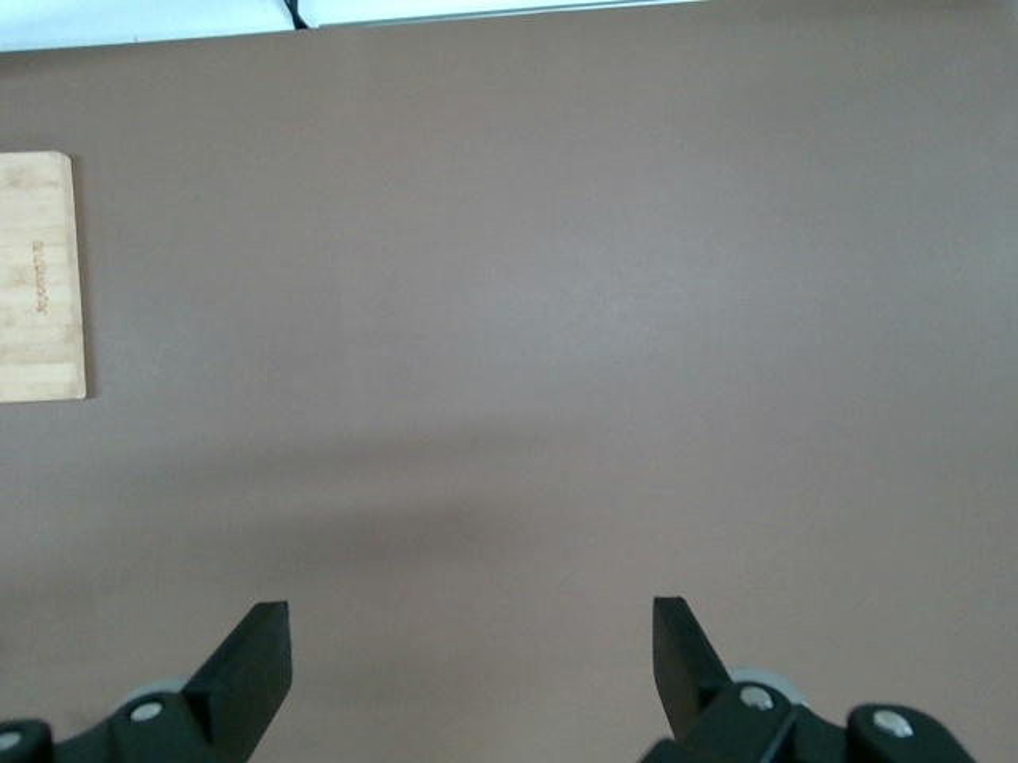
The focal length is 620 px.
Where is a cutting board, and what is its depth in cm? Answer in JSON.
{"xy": [40, 290], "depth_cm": 59.1}
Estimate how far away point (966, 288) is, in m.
0.601
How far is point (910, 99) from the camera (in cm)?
59.5
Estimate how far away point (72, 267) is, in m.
0.594
